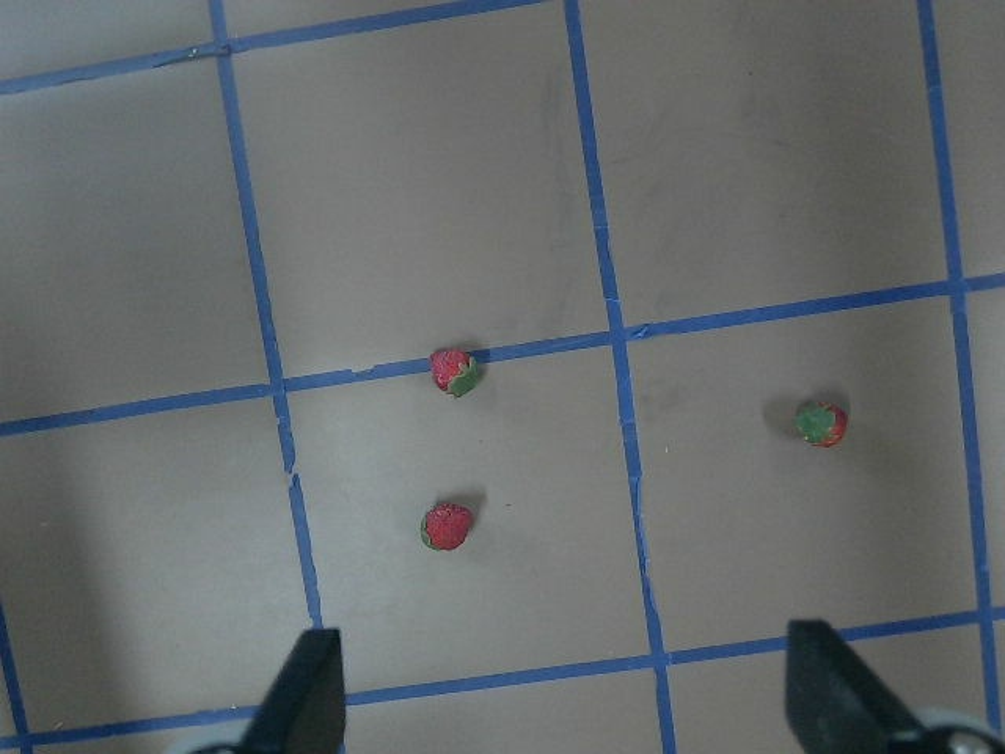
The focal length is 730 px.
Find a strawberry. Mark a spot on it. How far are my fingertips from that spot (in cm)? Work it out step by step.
Where the fingertips would meet: at (560, 641), depth ≈ 16.0 cm
Strawberry: at (456, 369), depth ≈ 49.0 cm
Forward = object depth - fingertip depth = 49.0 - 16.0 = 33.0 cm
Right of the fingertips ≈ -4.5 cm
Down from the fingertips ≈ -6.4 cm
Total distance = sqrt(forward^2 + right^2 + down^2) = sqrt(33.0^2 + (-4.5)^2 + (-6.4)^2) = 33.9 cm
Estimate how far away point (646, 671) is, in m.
0.53
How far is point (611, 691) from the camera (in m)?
0.54
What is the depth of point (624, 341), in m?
0.51
